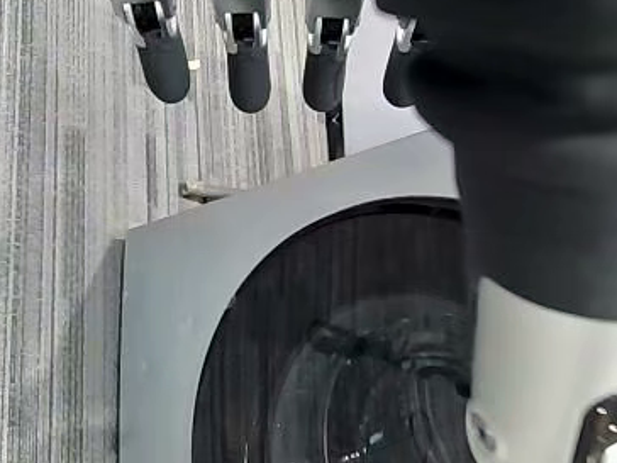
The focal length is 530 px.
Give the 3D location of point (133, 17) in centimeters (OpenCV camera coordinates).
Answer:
(-4.9, -6.0, 14.8)

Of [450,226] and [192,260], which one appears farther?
[192,260]

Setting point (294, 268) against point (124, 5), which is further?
point (294, 268)

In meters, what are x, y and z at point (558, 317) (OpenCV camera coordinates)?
(0.036, 0.012, 0.075)

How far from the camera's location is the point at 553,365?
8.4 centimetres

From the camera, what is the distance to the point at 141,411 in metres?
0.636

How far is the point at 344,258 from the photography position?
47.3 centimetres

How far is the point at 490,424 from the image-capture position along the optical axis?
104 millimetres

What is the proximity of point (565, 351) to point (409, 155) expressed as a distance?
1.348ft

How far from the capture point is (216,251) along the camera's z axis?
0.599 metres

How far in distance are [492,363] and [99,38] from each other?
2.673ft

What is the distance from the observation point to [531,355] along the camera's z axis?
85mm

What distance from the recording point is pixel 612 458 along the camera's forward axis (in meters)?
0.094

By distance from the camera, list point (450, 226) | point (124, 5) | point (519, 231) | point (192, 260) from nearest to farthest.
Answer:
point (519, 231), point (124, 5), point (450, 226), point (192, 260)

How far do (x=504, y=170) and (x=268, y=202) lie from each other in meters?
0.505

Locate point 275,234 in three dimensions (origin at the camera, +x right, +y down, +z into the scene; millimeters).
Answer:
(-34, 3, 546)

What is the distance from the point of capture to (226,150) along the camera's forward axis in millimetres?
920

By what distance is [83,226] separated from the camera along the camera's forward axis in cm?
69.9

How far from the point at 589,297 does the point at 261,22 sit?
0.134 m

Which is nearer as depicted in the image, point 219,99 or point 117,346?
point 117,346

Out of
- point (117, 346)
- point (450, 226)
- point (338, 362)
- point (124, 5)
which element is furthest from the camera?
point (117, 346)

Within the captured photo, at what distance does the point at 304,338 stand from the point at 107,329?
330 mm

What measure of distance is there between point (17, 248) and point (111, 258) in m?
0.117
